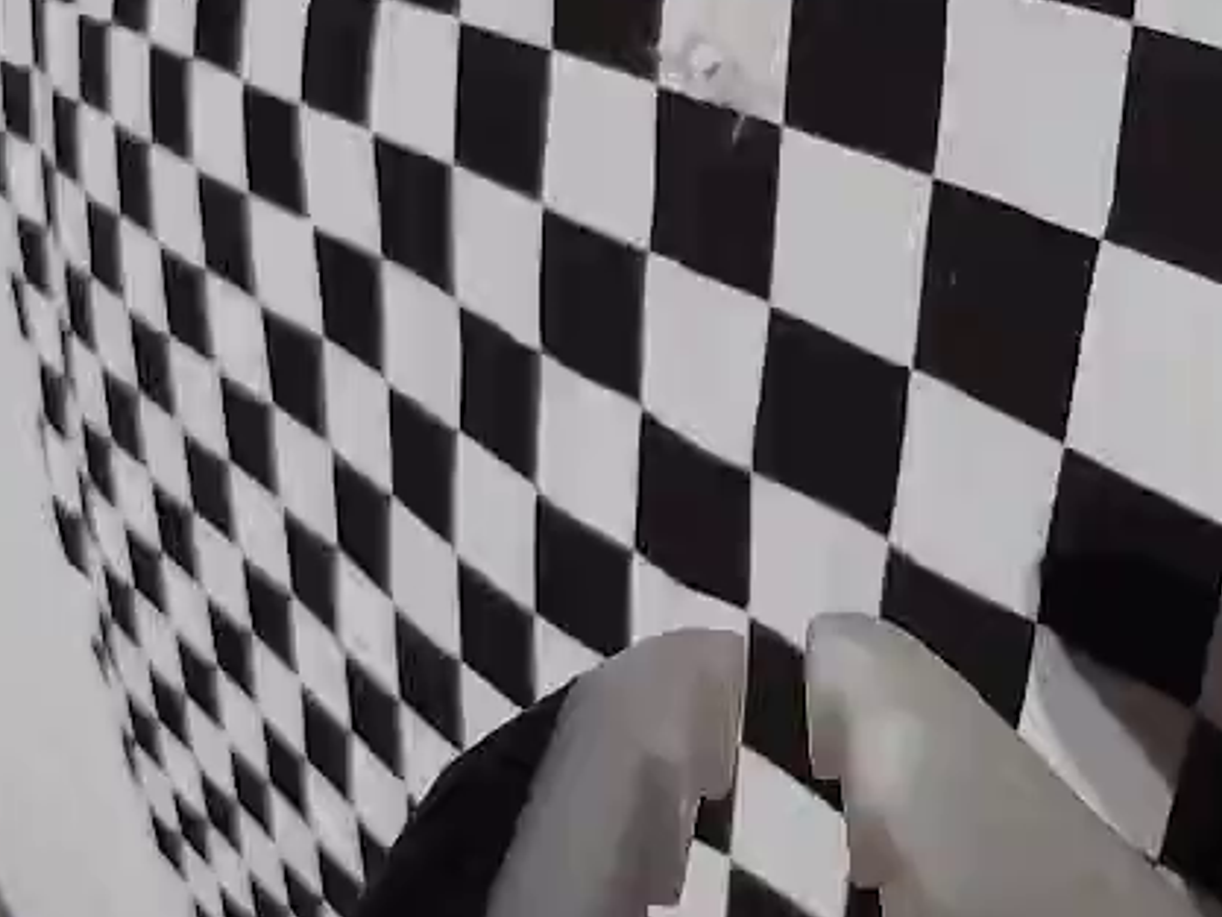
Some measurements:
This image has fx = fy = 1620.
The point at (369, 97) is 0 centimetres above the table.
